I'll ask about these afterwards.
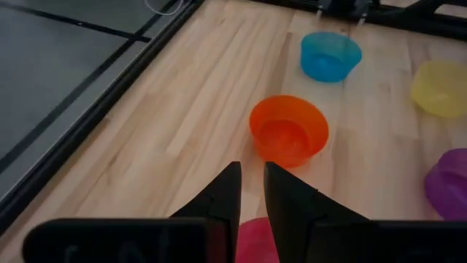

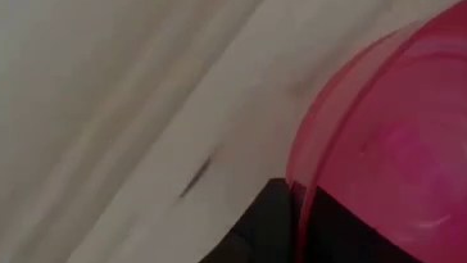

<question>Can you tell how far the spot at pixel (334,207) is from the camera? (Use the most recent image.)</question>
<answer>84 millimeters</answer>
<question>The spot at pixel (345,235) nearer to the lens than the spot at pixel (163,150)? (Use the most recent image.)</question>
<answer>yes</answer>
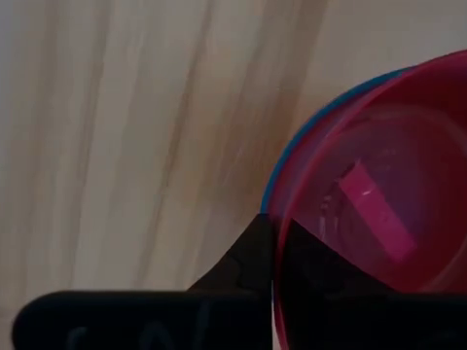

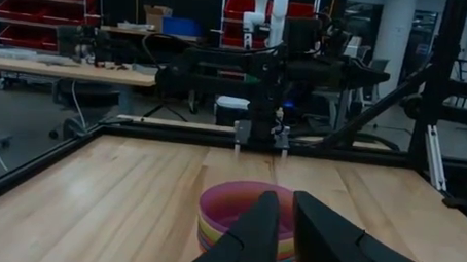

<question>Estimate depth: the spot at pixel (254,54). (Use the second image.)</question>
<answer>177 millimeters</answer>
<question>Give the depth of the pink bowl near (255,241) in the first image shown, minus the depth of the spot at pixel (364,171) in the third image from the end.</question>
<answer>164 millimeters</answer>
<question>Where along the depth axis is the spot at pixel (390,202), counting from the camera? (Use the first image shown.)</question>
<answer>340 millimeters</answer>
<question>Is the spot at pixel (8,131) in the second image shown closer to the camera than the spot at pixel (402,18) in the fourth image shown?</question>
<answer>yes</answer>
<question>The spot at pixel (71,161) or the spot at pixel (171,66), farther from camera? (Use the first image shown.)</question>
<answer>the spot at pixel (171,66)</answer>
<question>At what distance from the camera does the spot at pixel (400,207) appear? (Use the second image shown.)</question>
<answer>140 millimeters</answer>
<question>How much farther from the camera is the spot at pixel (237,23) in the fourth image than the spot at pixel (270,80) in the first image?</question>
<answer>4385 millimeters</answer>
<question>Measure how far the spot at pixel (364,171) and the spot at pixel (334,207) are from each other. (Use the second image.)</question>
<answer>57 millimeters</answer>
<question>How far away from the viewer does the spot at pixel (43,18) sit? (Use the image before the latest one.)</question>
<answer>128 millimeters</answer>
